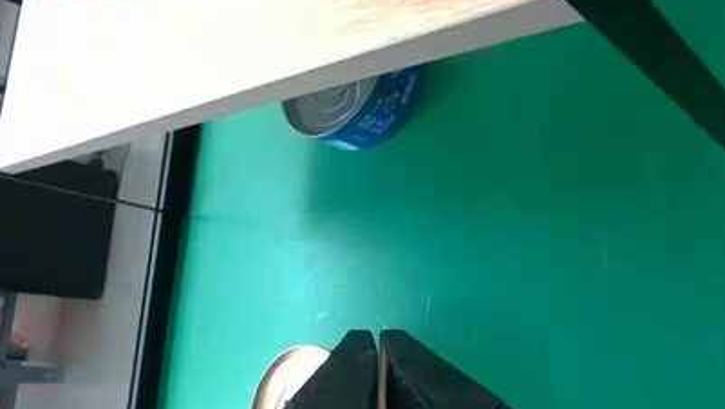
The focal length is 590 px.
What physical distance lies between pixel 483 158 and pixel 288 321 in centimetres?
15.9

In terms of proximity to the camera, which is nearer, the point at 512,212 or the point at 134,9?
the point at 134,9

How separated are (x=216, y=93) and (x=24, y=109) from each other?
225 mm

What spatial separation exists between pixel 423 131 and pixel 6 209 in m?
2.45

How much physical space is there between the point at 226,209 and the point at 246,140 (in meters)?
0.05

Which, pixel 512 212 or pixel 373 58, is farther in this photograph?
pixel 512 212

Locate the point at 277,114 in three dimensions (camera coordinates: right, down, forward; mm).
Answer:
(-60, -62, 414)

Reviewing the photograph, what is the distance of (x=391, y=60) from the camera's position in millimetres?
141

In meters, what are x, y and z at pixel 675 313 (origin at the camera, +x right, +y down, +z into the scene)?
(0.114, 0.040, 0.218)

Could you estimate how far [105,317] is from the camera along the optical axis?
2477mm

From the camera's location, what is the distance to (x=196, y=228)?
46.2 cm

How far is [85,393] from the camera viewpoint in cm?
249.8

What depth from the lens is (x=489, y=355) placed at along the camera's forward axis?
0.26m

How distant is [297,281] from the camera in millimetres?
364

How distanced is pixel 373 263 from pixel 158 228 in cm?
22.7

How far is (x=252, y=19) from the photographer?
0.18m

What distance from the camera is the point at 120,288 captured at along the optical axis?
7.956ft

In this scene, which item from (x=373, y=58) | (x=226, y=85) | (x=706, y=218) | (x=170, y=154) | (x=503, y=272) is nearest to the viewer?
(x=373, y=58)

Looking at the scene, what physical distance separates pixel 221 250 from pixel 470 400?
377 mm

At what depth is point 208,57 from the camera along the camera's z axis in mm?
192

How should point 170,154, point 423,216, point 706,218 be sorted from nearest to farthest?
1. point 706,218
2. point 423,216
3. point 170,154

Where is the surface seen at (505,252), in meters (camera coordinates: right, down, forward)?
(0.064, 0.022, 0.270)

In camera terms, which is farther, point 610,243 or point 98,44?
point 98,44
